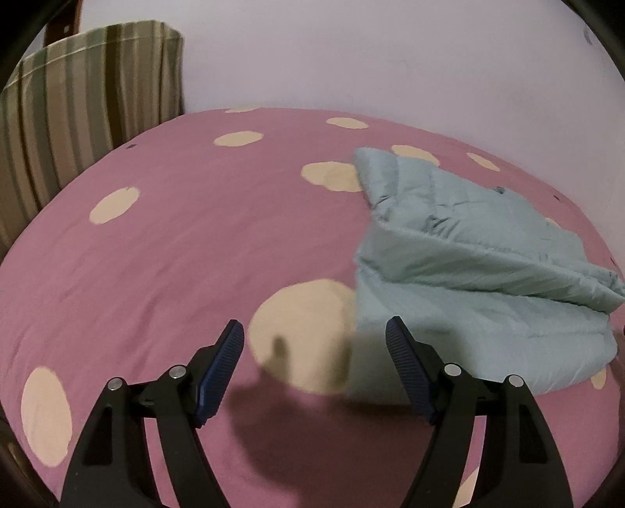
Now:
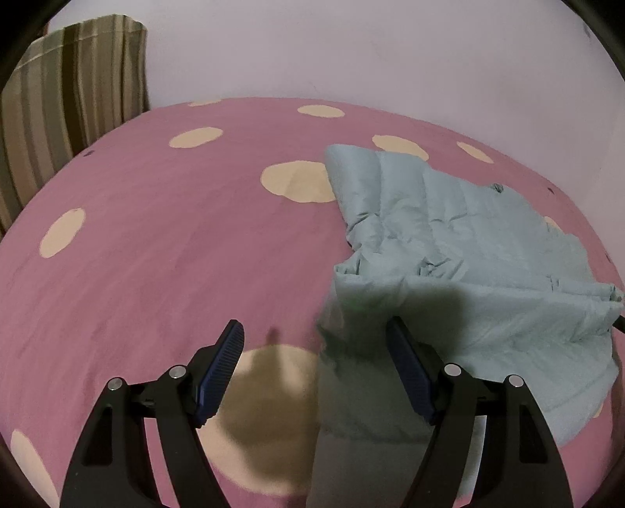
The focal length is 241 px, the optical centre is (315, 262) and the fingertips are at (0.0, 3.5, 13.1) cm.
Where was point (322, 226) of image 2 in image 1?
[352, 208]
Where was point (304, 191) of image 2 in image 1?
[337, 183]
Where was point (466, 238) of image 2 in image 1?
[465, 218]
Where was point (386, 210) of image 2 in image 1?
[401, 195]
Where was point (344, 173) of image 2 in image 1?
[369, 167]
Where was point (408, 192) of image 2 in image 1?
[418, 183]
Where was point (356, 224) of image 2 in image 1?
[378, 203]
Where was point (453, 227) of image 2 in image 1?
[454, 210]
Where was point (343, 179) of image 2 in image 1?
[369, 172]
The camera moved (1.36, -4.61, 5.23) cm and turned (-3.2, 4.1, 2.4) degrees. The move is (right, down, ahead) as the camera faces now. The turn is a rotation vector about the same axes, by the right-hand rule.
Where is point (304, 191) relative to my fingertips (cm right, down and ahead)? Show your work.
Match in image 1: (337, 183)
Lens distortion: too large to triangulate
Depth ≈ 24.9 cm
Right of the camera ≈ -1.1 cm
Down from the camera ≈ -7.6 cm
From the fingertips = (right, down, depth) - fingertips = (-1.1, -7.6, 24.9) - (0.0, 3.5, 13.1) = (-1.1, -11.1, 11.8) cm
If I closed now, would that point be between the fingertips? no
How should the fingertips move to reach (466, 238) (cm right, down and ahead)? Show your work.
Match in image 1: (465, 218)
Lens distortion: too large to triangulate
Depth ≈ 18.4 cm
Right of the camera ≈ 13.5 cm
Down from the camera ≈ -2.1 cm
From the fingertips = (right, down, depth) - fingertips = (13.5, -2.1, 18.4) - (0.0, 3.5, 13.1) = (13.5, -5.6, 5.3) cm
If I closed now, would that point be between the fingertips? no
